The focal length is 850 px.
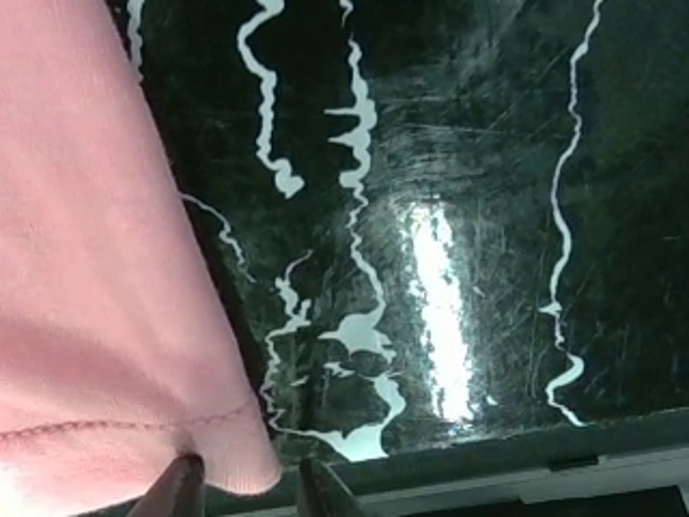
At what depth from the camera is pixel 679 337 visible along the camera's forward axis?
0.451ft

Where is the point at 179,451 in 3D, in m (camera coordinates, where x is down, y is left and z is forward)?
(0.032, 0.028, 0.138)

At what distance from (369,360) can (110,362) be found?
0.134 ft

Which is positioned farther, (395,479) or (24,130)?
(395,479)

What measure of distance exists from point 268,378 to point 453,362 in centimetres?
3.0

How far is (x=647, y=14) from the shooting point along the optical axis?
10.0 centimetres

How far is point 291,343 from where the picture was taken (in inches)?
5.21

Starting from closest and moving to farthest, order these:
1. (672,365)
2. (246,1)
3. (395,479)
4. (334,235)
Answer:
(246,1) < (334,235) < (672,365) < (395,479)

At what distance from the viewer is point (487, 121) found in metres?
0.108

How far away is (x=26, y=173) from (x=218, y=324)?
0.117ft

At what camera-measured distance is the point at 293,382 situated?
0.138 metres

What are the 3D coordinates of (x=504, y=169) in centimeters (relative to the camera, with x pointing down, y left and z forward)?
(-1.1, -2.0, 11.3)

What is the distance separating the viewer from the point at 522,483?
186 mm

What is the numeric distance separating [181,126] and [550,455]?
115 mm

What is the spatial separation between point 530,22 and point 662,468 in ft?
0.395

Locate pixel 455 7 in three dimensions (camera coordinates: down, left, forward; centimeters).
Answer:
(-2.7, -1.2, 9.8)

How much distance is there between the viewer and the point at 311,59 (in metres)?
0.100

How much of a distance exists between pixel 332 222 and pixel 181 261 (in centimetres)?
2.1

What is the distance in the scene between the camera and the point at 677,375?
14.4 centimetres

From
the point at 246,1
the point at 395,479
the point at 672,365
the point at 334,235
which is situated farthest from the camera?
the point at 395,479

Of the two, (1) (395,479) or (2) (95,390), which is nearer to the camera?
(2) (95,390)

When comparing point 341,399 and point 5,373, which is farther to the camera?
point 341,399

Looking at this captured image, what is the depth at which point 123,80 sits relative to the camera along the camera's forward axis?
0.319 ft
